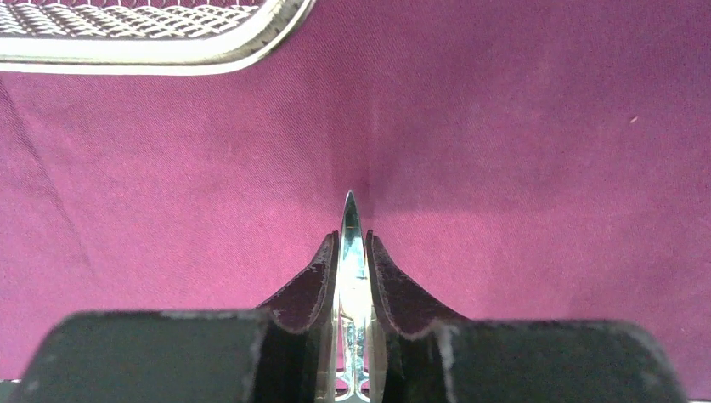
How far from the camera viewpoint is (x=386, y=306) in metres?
0.08

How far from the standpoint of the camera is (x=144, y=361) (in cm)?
3.1

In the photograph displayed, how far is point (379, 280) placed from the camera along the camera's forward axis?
9.7cm

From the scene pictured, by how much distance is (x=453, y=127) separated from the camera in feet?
0.46

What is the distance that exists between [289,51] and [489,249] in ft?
0.39

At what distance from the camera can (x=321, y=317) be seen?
2.89 inches

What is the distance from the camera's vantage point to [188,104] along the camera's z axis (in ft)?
0.47

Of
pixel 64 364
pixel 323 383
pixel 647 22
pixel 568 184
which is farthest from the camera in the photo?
pixel 568 184

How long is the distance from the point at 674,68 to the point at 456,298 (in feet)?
0.41

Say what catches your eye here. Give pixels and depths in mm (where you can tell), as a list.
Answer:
- cloth (546, 151): 142 mm
- ring-handled instrument (350, 218)

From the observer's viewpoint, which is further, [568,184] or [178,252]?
[178,252]

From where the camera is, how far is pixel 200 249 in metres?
0.18

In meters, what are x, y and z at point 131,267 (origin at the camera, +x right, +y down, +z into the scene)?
(-0.115, 0.034, 0.187)

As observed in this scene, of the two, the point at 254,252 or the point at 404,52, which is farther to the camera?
the point at 254,252

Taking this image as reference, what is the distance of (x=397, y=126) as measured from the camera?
14.1 cm

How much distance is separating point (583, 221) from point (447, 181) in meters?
0.06

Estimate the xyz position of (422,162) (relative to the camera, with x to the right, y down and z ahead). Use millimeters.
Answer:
(27, -16, 148)

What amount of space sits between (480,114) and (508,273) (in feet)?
0.27
